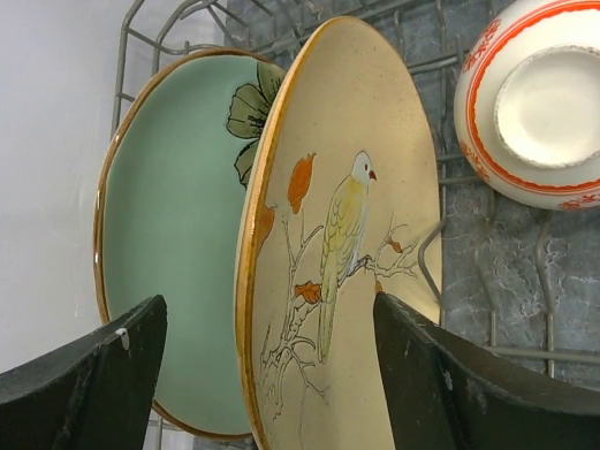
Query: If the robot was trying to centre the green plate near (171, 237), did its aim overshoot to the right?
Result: yes
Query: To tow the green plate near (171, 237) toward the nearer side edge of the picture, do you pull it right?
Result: no
